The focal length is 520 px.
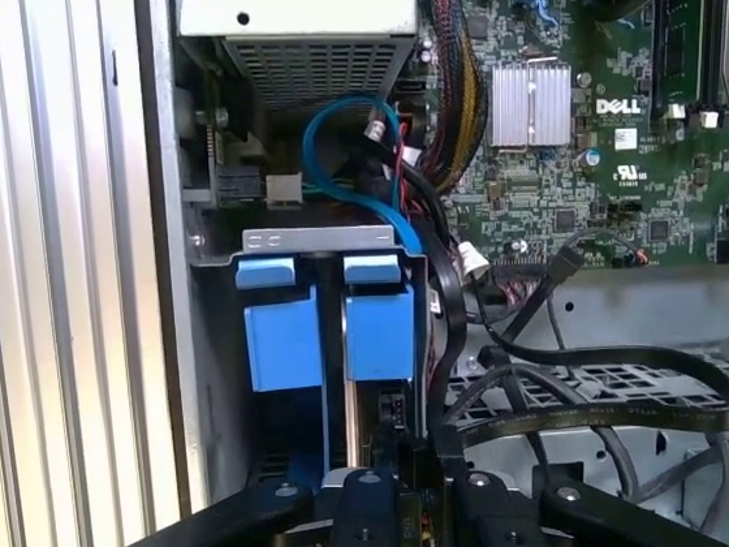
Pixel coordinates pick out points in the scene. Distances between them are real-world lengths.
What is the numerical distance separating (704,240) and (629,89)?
102mm

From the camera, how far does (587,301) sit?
316 mm

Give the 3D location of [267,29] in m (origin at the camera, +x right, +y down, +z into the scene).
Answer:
(-0.025, -0.063, 0.134)

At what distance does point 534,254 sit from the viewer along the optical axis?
29.6 centimetres

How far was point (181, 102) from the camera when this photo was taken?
0.141 meters

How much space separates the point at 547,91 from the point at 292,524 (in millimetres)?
258

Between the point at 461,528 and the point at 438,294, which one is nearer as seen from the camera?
the point at 461,528

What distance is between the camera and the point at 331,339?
0.541ft

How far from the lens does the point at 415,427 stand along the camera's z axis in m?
0.165

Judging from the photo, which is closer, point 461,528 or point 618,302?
point 461,528

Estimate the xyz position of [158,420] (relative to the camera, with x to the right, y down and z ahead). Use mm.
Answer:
(-124, 88, 308)

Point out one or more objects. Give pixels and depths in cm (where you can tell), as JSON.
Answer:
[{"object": "flat black wire", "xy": [604, 410]}, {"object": "small dark connector", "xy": [410, 530]}, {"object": "blue wire", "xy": [310, 146]}, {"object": "power supply", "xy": [297, 5], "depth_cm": 13.4}]

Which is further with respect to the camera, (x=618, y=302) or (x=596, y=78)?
(x=618, y=302)

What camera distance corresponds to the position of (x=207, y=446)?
0.164 metres

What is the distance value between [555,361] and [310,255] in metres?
0.207

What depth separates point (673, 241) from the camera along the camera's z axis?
30.3cm

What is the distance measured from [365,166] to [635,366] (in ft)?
0.677

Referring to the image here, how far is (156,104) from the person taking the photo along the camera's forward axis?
0.131m
